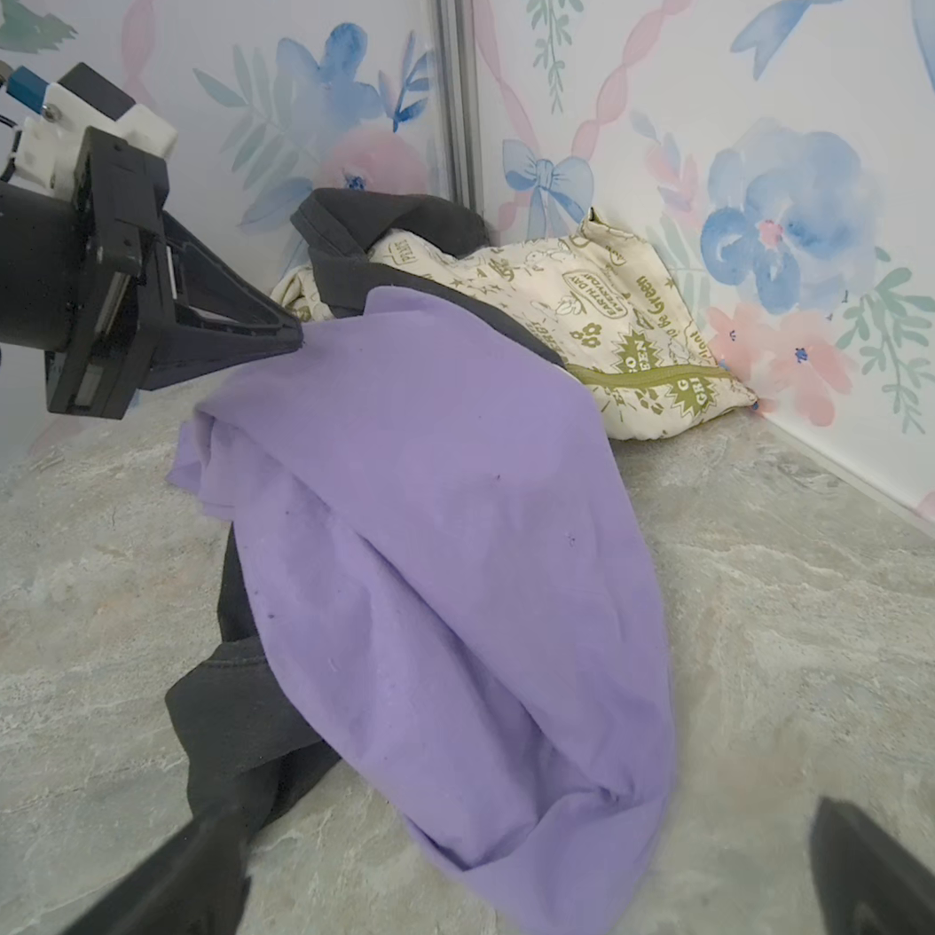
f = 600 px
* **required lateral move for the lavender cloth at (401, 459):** Left
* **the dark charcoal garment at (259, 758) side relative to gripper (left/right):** Left
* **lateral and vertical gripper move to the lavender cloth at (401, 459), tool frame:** Left 6.9 cm / down 4.5 cm
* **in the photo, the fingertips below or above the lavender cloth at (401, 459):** Below
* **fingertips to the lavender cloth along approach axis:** 23.9 cm
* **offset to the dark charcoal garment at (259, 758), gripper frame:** Left 12.9 cm / down 15.0 cm / forward 14.4 cm
